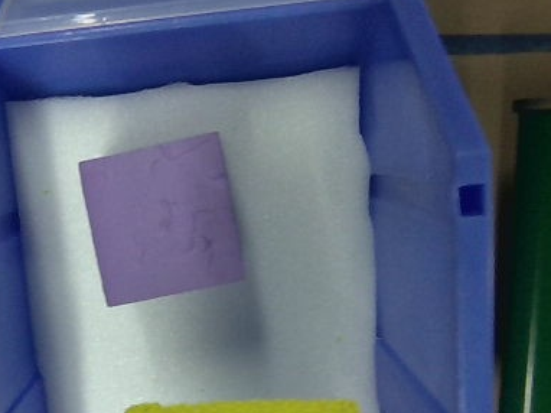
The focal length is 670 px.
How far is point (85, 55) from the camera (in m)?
0.29
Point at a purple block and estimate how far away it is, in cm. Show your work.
Location: (159, 200)
Edges: (148, 147), (177, 291)
Size in pixels = sqrt((177 - 148)**2 + (291 - 147)**2) = 147 px
Real size ~ 5.8 cm
Distance from the camera = focal length * real size / size in pixels = 670 * 5.8 / 147 = 26.4 cm
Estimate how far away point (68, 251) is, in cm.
31.8
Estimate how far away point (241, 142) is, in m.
0.31
